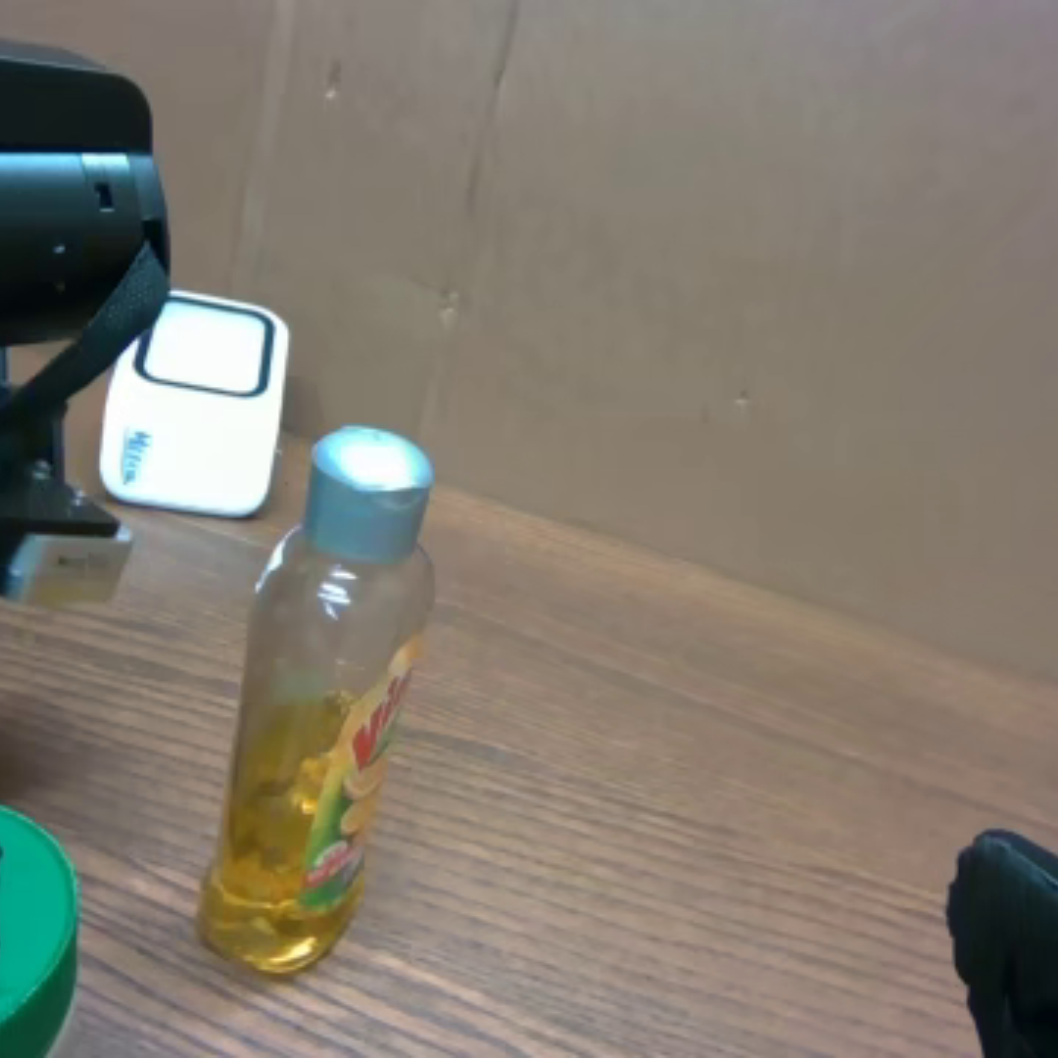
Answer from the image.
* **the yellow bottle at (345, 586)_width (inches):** 1.6
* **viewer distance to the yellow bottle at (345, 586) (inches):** 9.5
